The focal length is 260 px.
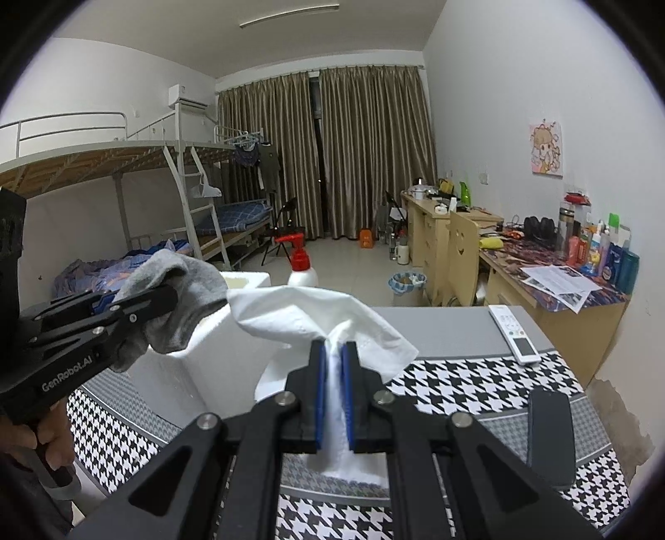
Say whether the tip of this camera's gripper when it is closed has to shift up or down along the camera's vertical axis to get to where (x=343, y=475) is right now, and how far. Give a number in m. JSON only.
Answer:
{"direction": "down", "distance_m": 0.046}

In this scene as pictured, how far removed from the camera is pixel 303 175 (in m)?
3.600

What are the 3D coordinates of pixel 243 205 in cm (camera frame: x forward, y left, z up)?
(346.5, 130.6, 113.3)

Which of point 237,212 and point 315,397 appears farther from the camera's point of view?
point 237,212

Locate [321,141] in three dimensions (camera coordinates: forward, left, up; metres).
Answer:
(3.516, 0.176, 2.185)

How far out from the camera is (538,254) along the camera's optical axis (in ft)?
2.609

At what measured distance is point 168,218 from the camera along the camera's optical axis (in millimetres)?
2647

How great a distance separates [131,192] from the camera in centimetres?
199.6

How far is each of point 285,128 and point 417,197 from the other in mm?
2293

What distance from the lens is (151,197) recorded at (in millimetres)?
2310

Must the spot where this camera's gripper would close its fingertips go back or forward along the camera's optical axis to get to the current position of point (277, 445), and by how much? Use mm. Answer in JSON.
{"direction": "back", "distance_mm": 68}

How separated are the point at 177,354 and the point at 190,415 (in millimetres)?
103

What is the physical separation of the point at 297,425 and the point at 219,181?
14.466ft

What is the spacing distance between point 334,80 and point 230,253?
295.2 centimetres

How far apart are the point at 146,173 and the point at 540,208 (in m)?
3.650

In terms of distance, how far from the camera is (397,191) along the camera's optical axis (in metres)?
3.516

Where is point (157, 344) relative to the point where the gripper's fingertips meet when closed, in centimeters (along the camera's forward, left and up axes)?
(0.8, 11.8, -0.4)

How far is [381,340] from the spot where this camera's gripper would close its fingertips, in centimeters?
2.7

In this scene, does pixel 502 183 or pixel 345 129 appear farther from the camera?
pixel 345 129

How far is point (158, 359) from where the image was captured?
0.617 ft

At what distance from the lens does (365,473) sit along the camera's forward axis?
89mm

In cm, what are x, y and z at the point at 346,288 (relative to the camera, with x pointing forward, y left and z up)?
(234.6, -12.1, -5.0)

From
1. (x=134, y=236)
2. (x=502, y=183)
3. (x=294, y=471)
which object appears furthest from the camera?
(x=134, y=236)

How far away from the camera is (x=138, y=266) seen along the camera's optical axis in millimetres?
1341

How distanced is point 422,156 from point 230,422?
12.822ft

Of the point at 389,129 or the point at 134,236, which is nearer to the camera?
the point at 134,236

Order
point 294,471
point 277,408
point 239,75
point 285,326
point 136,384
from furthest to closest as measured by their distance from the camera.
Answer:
point 239,75 → point 136,384 → point 294,471 → point 285,326 → point 277,408
